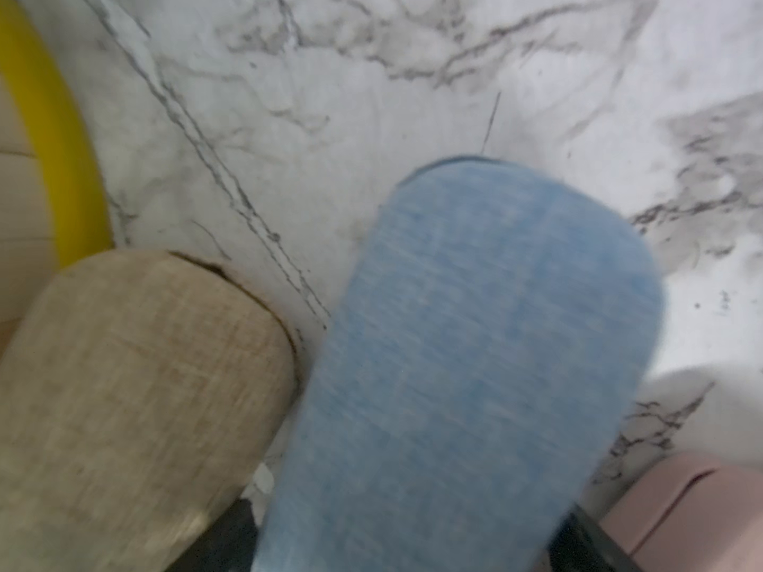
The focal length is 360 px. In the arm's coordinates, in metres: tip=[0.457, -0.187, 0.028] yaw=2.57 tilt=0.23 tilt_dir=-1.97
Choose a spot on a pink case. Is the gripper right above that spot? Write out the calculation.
Pink case: pixel (736, 542)
Going straight down, the gripper lands at: (393, 473)
Offset right in the picture ≈ 0.074 m
Offset up in the picture ≈ 0.008 m (measured in the arm's xy plane; from this camera angle, the point appears below the landing spot)
Picture right, in the arm's axes = (cos(yaw), sin(yaw)) = (cos(2.57), sin(2.57)) = (-0.841, 0.541)
Picture up, in the arm's axes = (-sin(yaw), cos(yaw)) = (-0.541, -0.841)
Move = offset right × picture right + offset up × picture up = 0.074 × (-0.841, 0.541) + 0.008 × (-0.541, -0.841) = (-0.067, 0.033) m
Target = tip + move = (0.457, -0.187) + (-0.067, 0.033) = (0.390, -0.154) m
Distance to move = √((-0.067)² + 0.033²) = 0.075 m
Lined up (within 0.02 m)? 0.075 ≥ 0.02, so no
